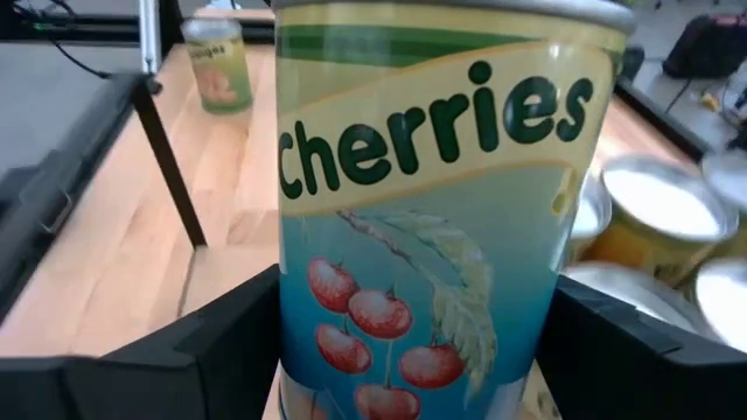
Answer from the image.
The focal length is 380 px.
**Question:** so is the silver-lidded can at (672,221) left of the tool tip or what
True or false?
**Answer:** False

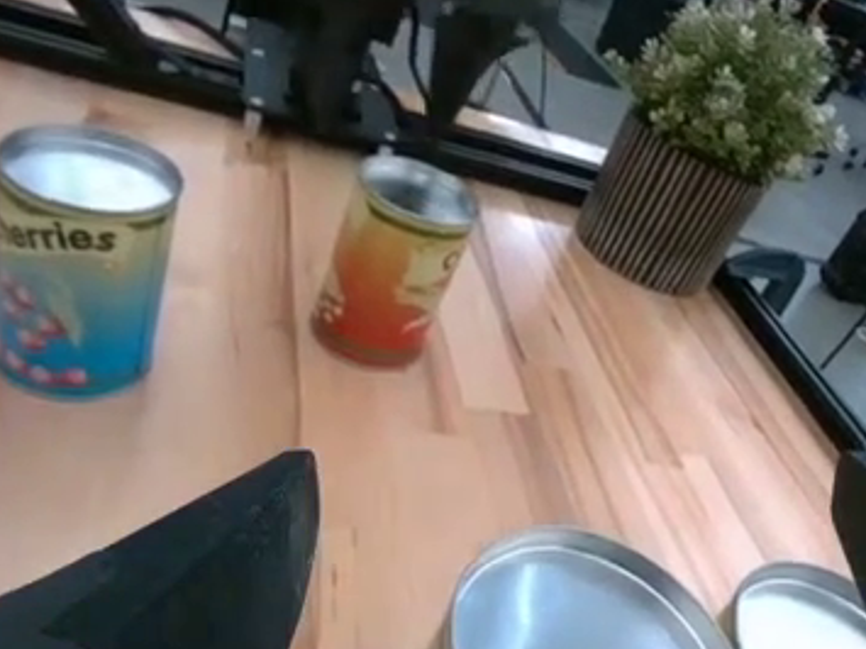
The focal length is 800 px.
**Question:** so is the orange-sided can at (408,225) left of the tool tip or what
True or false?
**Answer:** True

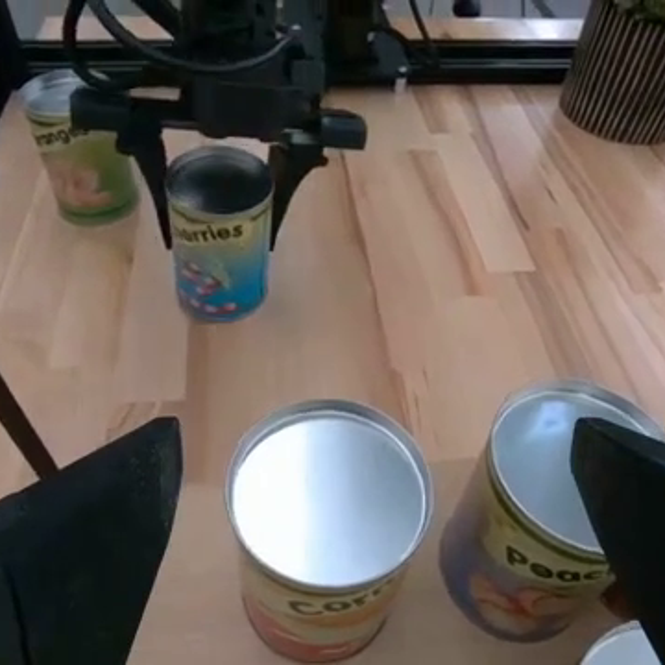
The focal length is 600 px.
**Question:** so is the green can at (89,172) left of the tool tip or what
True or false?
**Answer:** True

